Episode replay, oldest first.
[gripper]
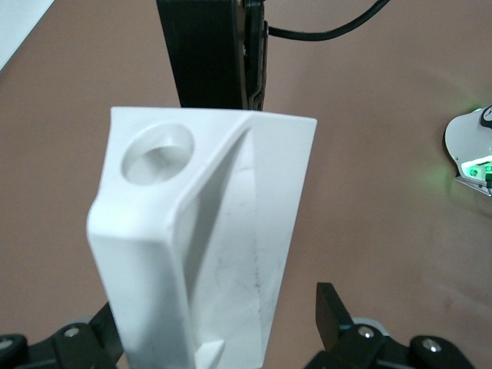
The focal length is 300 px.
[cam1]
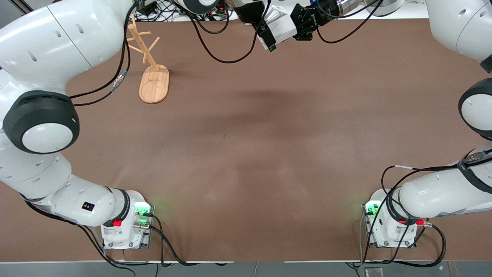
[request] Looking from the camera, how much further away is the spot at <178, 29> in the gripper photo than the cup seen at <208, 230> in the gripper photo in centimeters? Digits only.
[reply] 3.4
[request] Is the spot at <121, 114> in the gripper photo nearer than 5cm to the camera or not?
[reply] no
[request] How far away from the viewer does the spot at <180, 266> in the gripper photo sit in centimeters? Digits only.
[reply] 8.9
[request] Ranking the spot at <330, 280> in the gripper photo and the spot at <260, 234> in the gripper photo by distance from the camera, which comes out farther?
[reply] spot at <330, 280> in the gripper photo
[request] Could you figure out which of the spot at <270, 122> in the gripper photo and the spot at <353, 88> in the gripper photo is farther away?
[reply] spot at <353, 88> in the gripper photo
